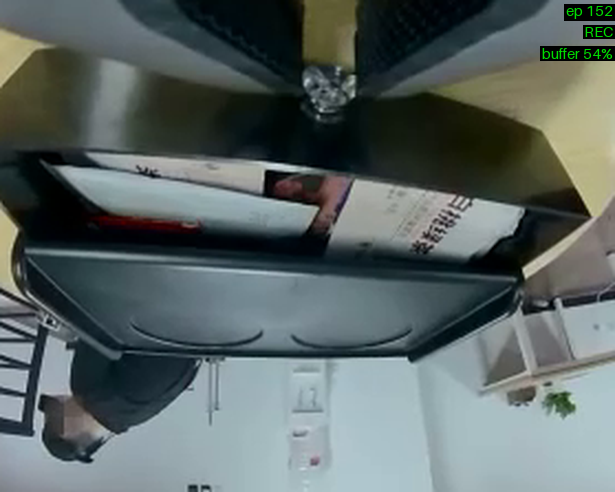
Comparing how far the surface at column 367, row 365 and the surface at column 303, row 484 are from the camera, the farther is the surface at column 367, row 365.
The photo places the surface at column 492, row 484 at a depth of 6.6 ft.
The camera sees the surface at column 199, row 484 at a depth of 7.7 ft.
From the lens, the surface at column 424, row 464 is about 6.8 ft away.
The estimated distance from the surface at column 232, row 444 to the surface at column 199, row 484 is 1.5 ft.
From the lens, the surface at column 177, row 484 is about 7.7 ft away.
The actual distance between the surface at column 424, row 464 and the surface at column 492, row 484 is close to 2.1 ft.
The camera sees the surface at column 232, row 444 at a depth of 8.1 ft.
